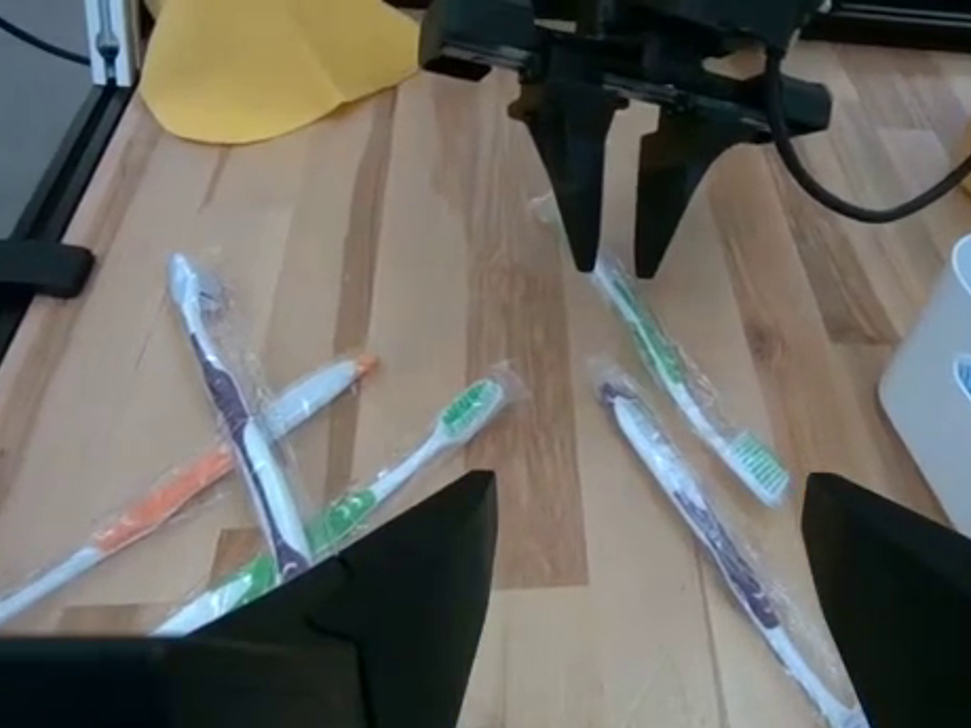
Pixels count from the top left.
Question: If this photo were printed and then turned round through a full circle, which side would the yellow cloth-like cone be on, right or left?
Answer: Left

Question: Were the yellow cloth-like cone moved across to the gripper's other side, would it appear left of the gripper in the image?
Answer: No

